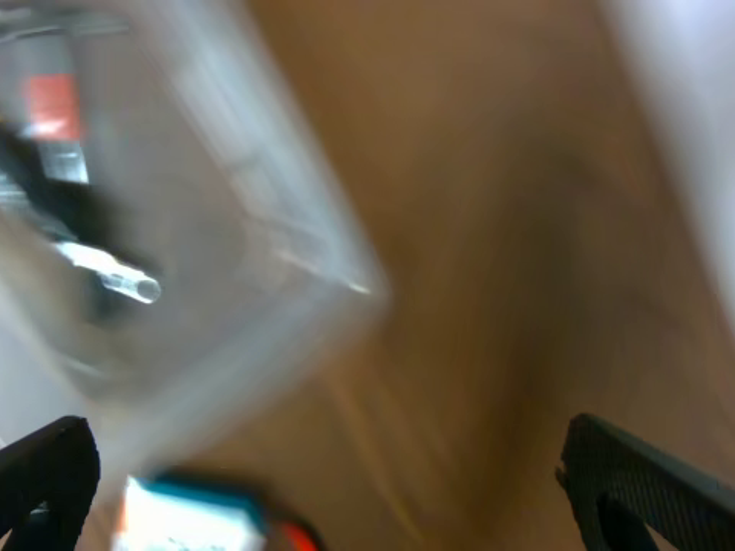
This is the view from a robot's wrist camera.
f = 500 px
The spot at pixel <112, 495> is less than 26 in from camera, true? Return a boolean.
true
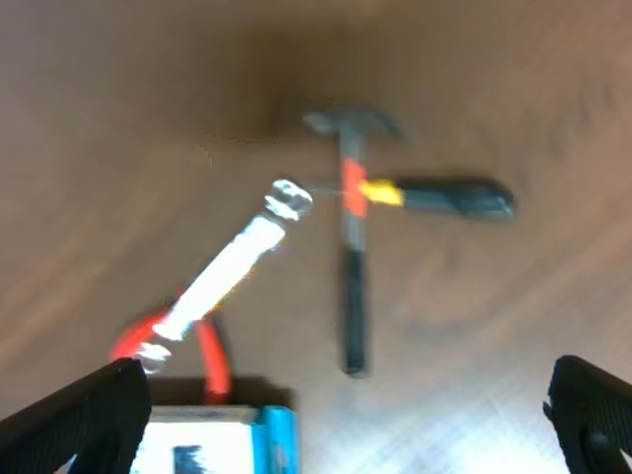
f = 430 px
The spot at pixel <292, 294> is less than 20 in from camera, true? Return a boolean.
true
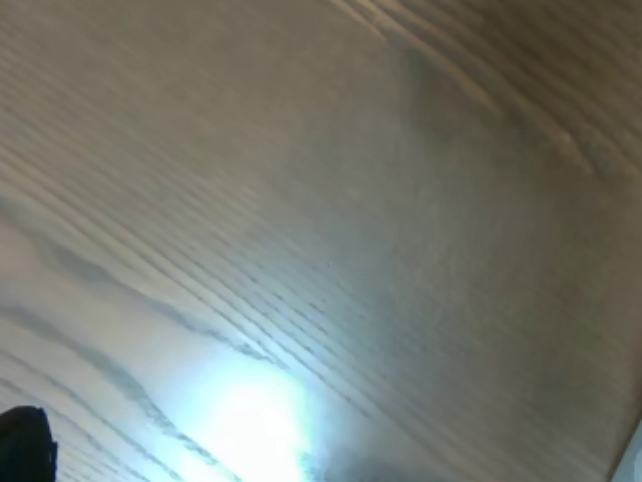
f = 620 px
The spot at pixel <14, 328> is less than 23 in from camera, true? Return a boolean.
true
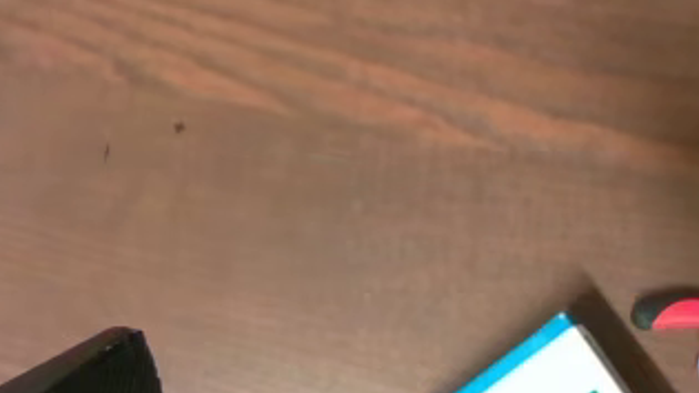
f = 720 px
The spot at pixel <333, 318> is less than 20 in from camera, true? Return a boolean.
true
